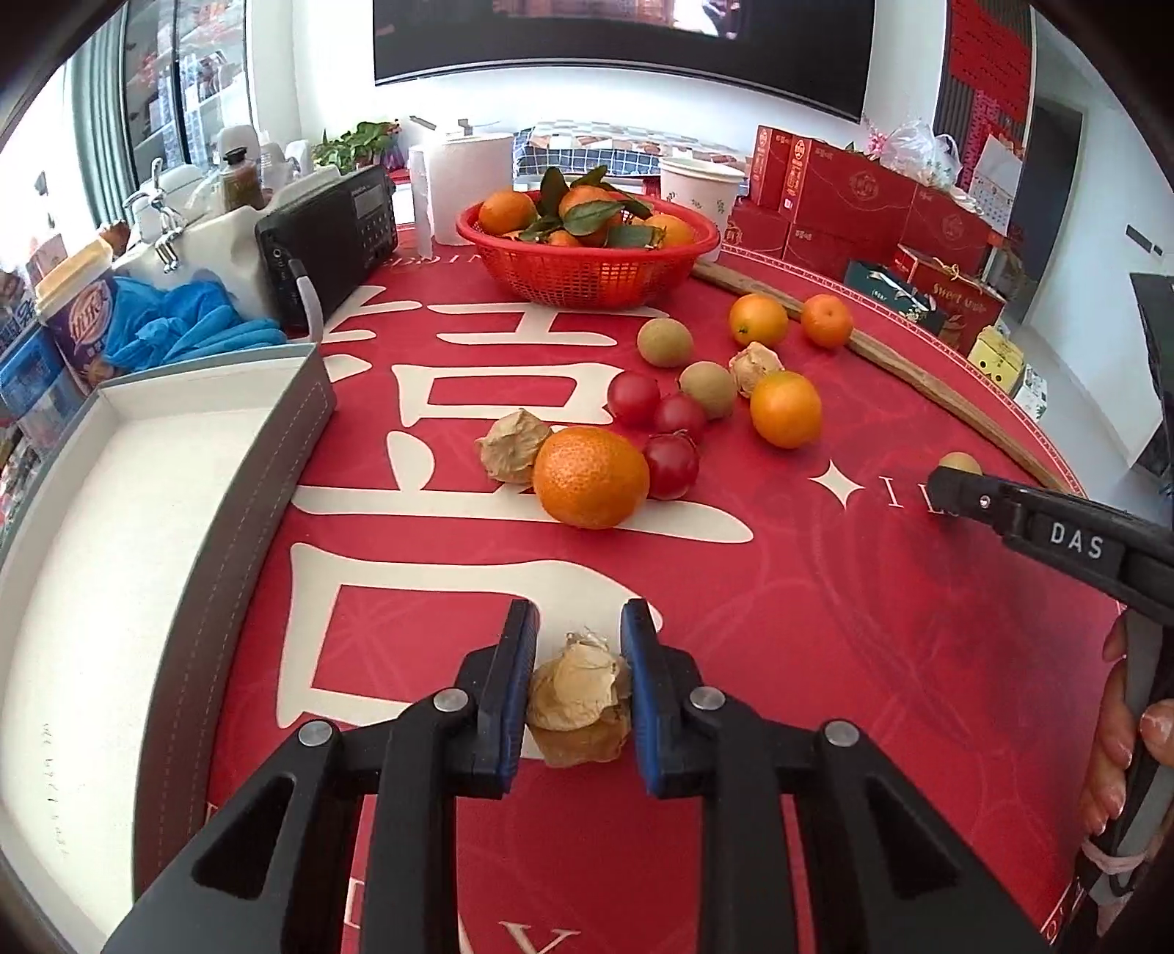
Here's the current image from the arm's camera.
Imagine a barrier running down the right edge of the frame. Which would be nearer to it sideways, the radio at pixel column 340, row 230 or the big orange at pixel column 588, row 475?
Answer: the big orange
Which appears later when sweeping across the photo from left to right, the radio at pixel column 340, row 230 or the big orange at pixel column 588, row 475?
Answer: the big orange
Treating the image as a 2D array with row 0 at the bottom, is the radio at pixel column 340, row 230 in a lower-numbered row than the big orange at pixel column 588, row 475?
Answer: no
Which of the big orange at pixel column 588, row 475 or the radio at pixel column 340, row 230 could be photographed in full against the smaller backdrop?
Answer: the big orange
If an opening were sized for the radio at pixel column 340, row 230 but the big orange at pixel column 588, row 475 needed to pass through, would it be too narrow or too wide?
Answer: too wide
